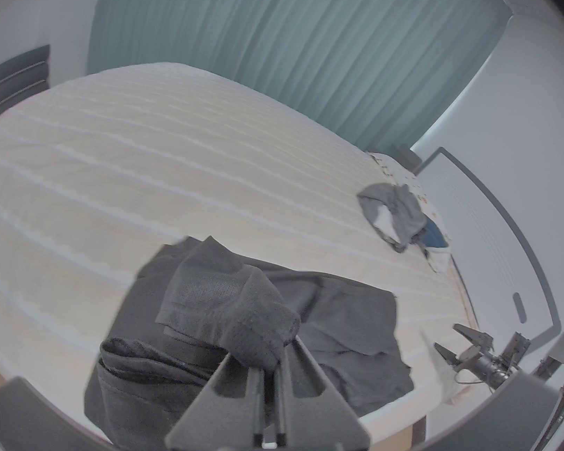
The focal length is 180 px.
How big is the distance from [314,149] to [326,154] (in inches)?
2.54

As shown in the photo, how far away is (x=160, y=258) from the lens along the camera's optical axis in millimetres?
175

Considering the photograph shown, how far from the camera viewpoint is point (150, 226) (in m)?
0.199

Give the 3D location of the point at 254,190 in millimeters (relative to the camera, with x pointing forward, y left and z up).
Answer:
(341, 52, 67)

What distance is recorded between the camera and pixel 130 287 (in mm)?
144

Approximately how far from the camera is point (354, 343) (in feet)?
0.698

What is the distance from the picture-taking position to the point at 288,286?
0.239 m

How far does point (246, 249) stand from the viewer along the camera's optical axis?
0.252 m

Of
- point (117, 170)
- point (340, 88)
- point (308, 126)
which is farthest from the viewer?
point (340, 88)

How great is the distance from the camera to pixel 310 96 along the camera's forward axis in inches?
50.35

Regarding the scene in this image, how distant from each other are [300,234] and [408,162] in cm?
163.2

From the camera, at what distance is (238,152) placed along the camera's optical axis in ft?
1.317

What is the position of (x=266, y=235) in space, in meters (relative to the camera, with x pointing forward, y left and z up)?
(0.286, 0.025, -0.015)

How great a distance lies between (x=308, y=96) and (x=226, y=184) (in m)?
1.402

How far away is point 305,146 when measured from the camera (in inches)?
25.94

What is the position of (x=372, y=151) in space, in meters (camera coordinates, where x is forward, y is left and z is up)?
(1.553, -0.853, 0.697)

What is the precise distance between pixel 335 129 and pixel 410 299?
1.497 m

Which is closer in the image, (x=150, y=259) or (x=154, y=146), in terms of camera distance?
(x=150, y=259)

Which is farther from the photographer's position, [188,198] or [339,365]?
[188,198]

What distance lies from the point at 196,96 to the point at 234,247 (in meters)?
0.611

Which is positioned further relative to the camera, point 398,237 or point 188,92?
point 188,92

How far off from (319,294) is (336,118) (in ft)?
5.199

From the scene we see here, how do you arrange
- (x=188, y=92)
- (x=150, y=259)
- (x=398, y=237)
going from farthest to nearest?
(x=188, y=92) > (x=398, y=237) > (x=150, y=259)
